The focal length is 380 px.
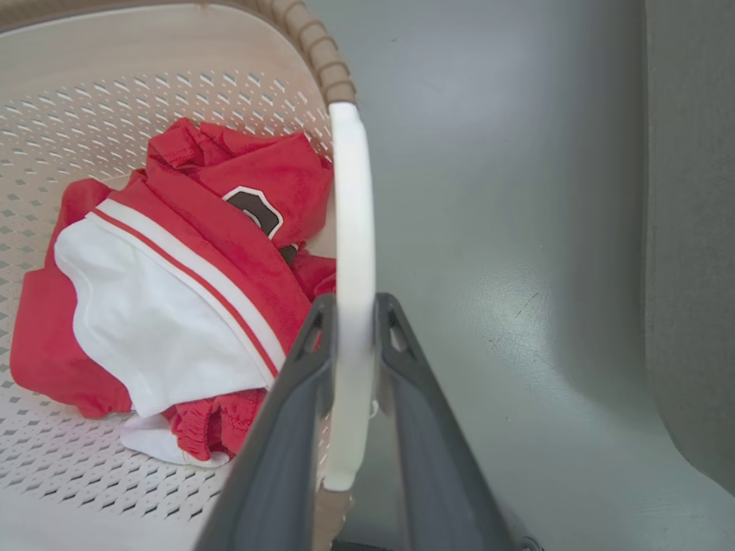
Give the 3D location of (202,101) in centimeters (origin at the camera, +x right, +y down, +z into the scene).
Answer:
(-9.4, -10.0, 20.6)

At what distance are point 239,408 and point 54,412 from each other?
0.139m

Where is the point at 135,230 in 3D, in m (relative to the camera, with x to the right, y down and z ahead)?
(-0.118, -0.023, 0.181)

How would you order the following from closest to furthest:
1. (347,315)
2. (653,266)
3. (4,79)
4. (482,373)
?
(347,315), (4,79), (653,266), (482,373)

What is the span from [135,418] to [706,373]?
12.46 inches

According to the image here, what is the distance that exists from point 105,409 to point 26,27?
21.0 centimetres

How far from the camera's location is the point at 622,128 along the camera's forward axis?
14.92 inches

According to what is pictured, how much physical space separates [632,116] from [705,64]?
195 millimetres

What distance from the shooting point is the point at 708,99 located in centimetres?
20.2

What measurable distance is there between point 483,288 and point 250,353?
27.8 cm

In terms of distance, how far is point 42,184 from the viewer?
235 millimetres

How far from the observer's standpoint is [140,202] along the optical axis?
7.40 inches

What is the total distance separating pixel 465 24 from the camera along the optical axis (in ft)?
1.368

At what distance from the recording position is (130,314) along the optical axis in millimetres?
185

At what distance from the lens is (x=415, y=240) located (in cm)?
40.7

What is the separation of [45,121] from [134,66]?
7.7 cm

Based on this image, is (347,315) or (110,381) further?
(110,381)

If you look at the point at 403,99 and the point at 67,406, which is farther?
the point at 403,99

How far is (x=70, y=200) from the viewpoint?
0.219 m

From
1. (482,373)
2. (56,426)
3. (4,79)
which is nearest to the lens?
(4,79)

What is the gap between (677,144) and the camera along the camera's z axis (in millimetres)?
230

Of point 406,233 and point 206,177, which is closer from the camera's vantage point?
point 206,177

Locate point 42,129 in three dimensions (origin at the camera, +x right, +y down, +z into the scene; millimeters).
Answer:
(-201, -91, 212)
